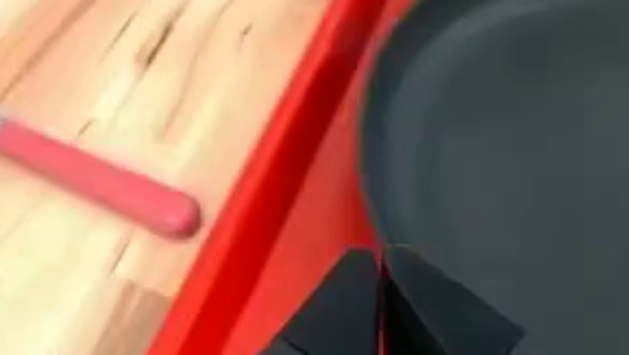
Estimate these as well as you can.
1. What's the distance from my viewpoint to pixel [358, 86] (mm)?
Maybe 336mm.
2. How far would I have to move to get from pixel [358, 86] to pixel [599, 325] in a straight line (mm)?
Best guess: 148mm.
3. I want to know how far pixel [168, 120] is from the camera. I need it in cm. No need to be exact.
I'd say 32cm.
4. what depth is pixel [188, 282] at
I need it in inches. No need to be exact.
Estimated at 10in.
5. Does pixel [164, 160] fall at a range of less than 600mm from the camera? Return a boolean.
True
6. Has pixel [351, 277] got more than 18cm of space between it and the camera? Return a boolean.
False
